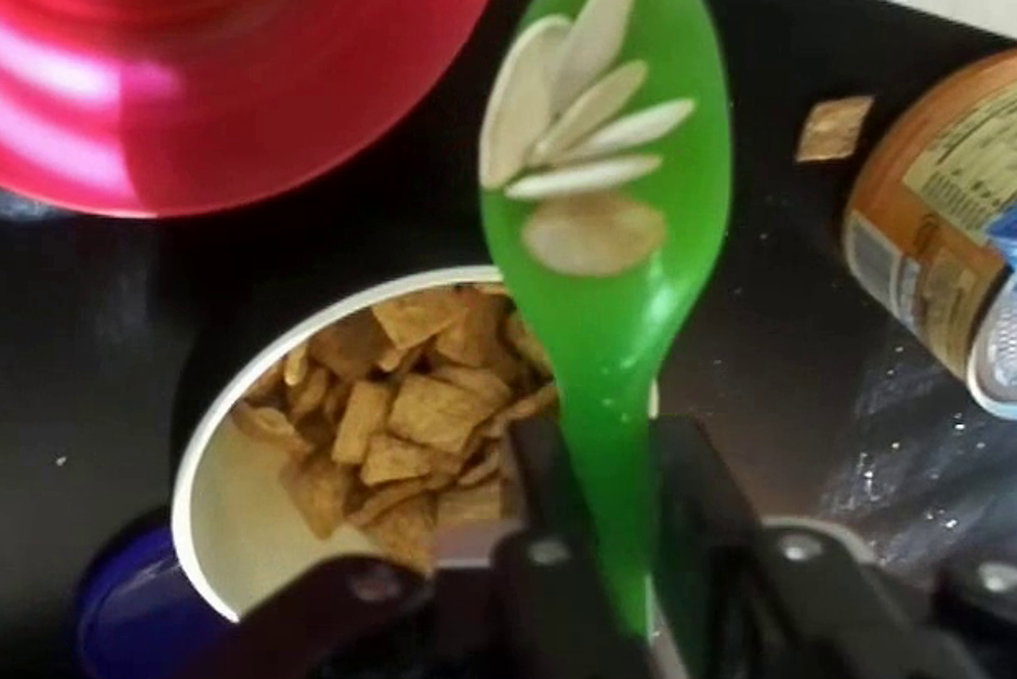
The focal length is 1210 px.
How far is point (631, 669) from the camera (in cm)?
9.9
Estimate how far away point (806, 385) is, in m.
0.41
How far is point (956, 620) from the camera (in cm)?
11.8
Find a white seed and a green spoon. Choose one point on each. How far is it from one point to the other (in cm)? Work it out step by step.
White seed: at (578, 179), depth ≈ 15.3 cm
Green spoon: at (608, 104), depth ≈ 15.3 cm
Offset in the image plane ≈ 1.0 cm
Depth offset = 15.3 - 15.3 = 0.0 cm
Distance = √(offset in the image plane² + depth offset²) = √(1.0² + 0.0²) = 1.0 cm
